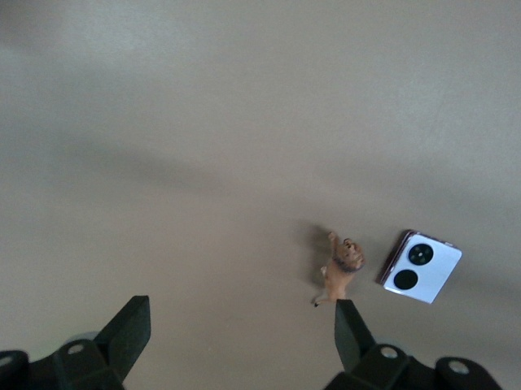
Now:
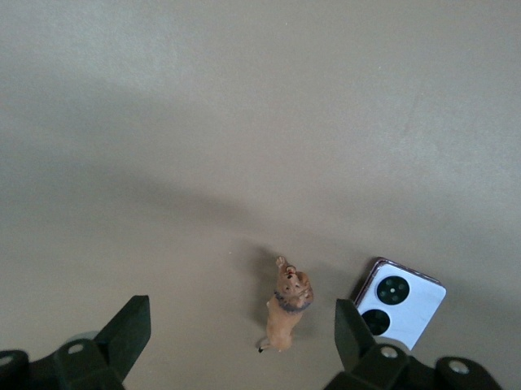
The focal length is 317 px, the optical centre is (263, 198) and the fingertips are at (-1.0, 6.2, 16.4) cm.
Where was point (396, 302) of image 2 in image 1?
[423, 263]
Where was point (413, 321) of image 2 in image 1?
[436, 277]
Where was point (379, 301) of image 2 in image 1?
[410, 262]
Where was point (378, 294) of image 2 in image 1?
[409, 258]
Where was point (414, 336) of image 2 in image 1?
[436, 289]
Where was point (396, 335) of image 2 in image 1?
[422, 288]
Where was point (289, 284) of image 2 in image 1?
[349, 252]
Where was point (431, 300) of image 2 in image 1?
[450, 260]
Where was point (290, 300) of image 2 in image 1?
[350, 264]
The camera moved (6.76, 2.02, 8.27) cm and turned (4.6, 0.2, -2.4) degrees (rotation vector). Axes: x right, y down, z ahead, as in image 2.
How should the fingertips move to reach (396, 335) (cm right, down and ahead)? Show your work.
In image 1: (422, 288)
Lens distortion: small, but the point shifts too little to triangulate reliably
Depth by eye ≈ 31.7 cm
Right of the camera ≈ 13.5 cm
Down from the camera ≈ 13.9 cm
From the fingertips = (right, down, depth) − fingertips = (13.5, 13.9, 31.7) − (-1.0, 6.2, 16.4) = (14.5, 7.7, 15.3) cm
Would the fingertips close on that exact spot? no
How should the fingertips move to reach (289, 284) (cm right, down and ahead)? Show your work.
In image 1: (349, 252)
Lens distortion: small
Corrected for the turn = (349, 252) rotated by (-4.6, -0.2, 2.4) degrees = (346, 282)
Shift in x = 346 − 289 = 57 px
Pixels from centre = 346 − 263 = 83 px
Depth = (focal length × move right − pixels from centre × move ahead) ÷ shift = (317 × 6.76 − 83 × 8.27) ÷ 57 = (2142.92 − 686.41) ÷ 57 = 1456.51 ÷ 57 = 25.6 cm
Right of the camera = (x − centre x) × depth ÷ focal length = (289 − 263) × 25.6 ÷ 317 = 2.1 cm
Down from the camera = (y − centre y) × depth ÷ focal length = (284 − 198) × 25.6 ÷ 317 = 6.9 cm
From the fingertips = (right, down, depth) − fingertips = (2.1, 6.9, 25.6) − (-1.0, 6.2, 16.4) = (3.1, 0.7, 9.2) cm
Would the fingertips close on that exact spot? no
